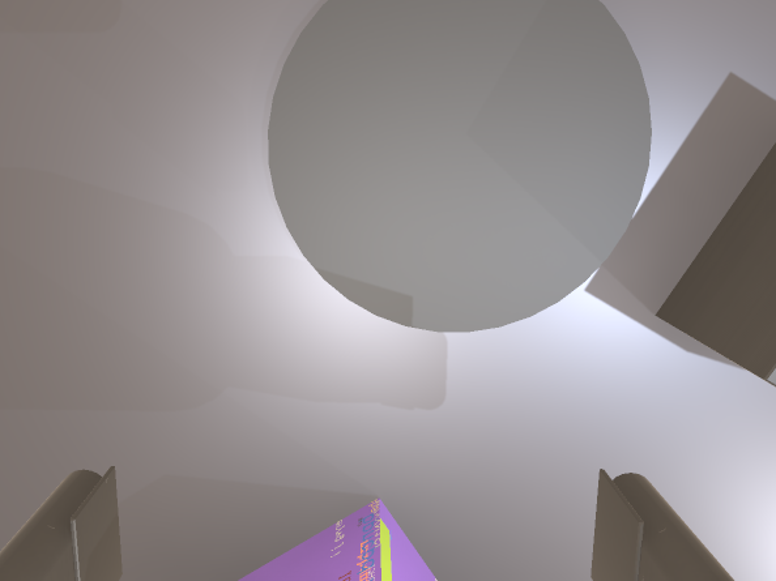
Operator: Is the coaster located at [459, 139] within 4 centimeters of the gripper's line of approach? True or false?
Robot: False
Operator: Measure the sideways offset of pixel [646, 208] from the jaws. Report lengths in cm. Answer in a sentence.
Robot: With respect to the gripper tips, the lateral displacement of pixel [646, 208] is 6.8 centimeters to the right.
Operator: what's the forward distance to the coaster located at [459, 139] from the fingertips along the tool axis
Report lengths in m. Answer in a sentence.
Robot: In the gripper's forward direction, the gap from the tips to the coaster located at [459, 139] measures 0.053 meters.
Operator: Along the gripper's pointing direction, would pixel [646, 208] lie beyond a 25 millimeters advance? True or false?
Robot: True
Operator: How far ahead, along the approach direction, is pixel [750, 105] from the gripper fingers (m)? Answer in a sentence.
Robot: Projected onto the approach axis, the distance from the fingertips to pixel [750, 105] comes to 0.056 meters.
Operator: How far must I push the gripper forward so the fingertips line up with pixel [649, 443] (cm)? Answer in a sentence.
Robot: Measured along the approach axis, the fingertips are short of pixel [649, 443] by 5.6 centimeters.
